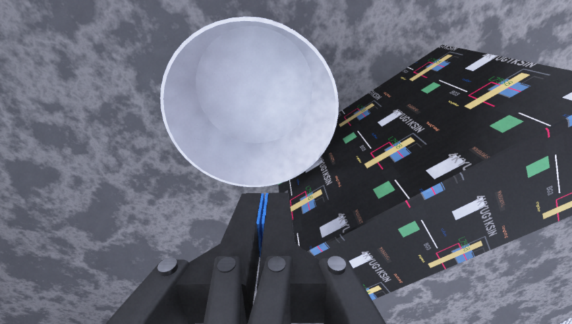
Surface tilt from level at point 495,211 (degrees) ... 0 deg
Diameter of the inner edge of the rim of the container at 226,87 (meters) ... 0.104 meters
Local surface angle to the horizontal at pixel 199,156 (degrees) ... 89 deg
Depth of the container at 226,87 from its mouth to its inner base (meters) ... 0.057 meters
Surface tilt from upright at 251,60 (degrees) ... 90 deg
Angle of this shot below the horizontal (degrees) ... 58 deg
